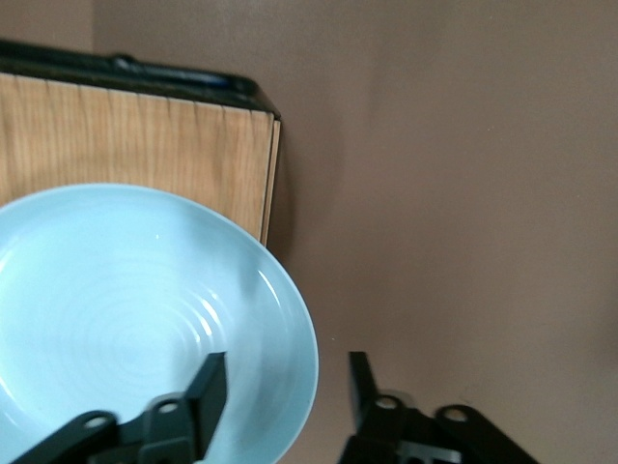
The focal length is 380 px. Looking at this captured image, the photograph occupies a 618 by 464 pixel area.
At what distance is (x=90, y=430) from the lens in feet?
0.333

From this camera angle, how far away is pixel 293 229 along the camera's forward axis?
35.1 centimetres

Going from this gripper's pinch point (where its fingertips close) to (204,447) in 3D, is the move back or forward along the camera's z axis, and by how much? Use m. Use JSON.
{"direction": "back", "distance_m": 0.040}

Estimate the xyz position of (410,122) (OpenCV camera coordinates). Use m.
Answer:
(0.088, -0.098, 0.329)

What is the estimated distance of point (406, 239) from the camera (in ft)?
1.184

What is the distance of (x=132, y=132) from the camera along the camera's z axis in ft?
0.543

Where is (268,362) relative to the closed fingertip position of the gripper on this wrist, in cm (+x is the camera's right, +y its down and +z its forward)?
(-1.2, 1.0, 3.8)

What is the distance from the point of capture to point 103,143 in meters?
0.166

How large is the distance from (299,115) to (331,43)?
6.3cm

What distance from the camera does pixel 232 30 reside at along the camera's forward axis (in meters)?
0.300

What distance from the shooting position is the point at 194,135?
168mm

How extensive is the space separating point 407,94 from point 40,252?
11.34 inches

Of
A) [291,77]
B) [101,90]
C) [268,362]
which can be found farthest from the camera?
[291,77]

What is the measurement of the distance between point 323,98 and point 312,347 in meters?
0.216

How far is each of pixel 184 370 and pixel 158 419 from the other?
98 millimetres

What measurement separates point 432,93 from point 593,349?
1.110 ft

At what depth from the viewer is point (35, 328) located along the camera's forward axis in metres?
0.188

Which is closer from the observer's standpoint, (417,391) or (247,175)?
(247,175)

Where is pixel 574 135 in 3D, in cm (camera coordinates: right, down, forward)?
(24.3, -9.0, 34.2)

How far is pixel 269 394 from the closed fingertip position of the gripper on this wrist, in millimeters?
53

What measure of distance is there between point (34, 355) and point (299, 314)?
140mm

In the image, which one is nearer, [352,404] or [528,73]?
[352,404]

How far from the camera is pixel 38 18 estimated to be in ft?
0.949

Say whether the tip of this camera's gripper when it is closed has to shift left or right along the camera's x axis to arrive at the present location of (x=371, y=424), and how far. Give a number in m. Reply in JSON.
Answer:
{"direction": "right", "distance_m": 0.027}

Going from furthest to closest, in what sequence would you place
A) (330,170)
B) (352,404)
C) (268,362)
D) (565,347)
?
(565,347) > (330,170) > (268,362) > (352,404)

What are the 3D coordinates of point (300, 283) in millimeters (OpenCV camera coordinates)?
(-10, 49, 367)

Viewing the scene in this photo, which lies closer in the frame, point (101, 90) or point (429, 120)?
point (101, 90)
